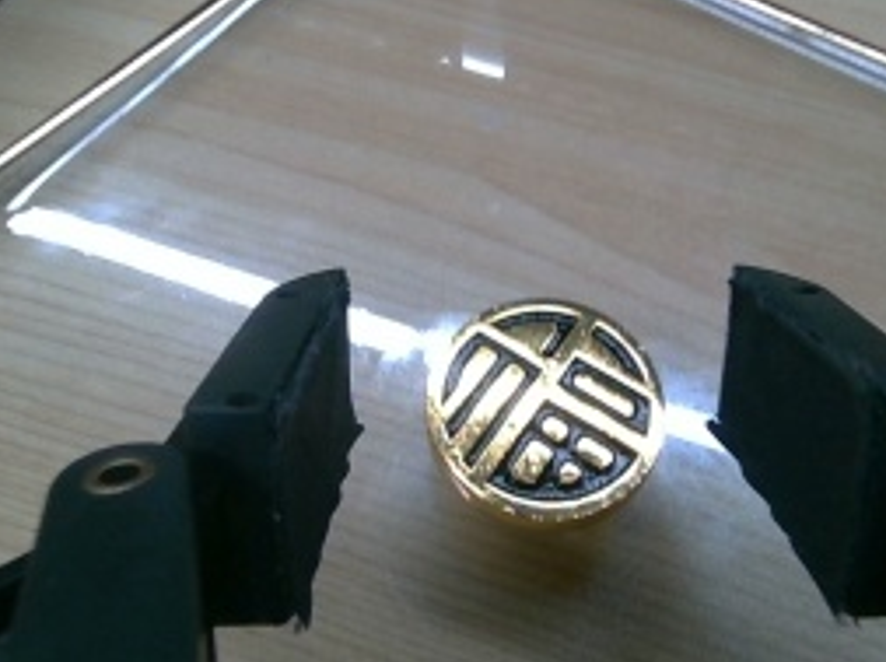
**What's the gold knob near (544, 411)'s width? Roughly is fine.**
3 cm.

